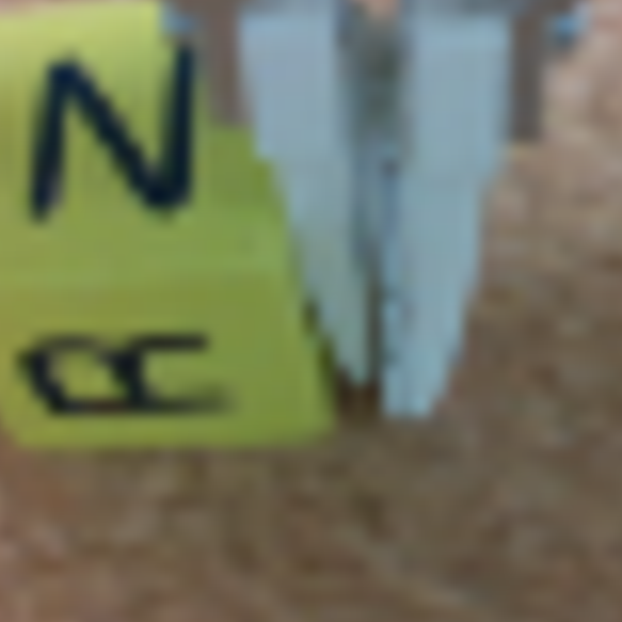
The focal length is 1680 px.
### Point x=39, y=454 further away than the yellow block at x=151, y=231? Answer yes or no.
No.

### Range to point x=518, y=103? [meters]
Approximately 0.207 m.

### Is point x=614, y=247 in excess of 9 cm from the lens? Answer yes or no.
Yes.

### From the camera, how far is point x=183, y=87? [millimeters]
Approximately 232 mm.

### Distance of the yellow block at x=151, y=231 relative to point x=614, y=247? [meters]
Approximately 0.062 m.

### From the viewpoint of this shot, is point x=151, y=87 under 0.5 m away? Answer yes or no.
Yes.

